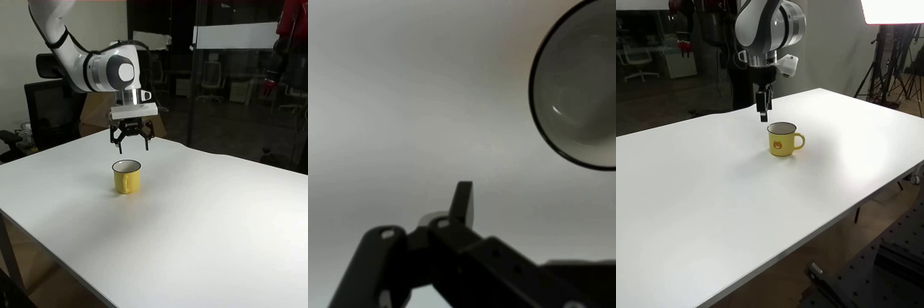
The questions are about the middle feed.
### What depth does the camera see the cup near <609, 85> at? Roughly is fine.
About 9 inches from the camera.

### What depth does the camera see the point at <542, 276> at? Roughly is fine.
About 3 inches from the camera.

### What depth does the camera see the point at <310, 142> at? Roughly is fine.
About 12 inches from the camera.

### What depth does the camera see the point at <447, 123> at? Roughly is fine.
About 11 inches from the camera.

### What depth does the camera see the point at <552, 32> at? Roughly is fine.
About 6 inches from the camera.

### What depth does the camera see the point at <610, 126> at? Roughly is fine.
About 9 inches from the camera.

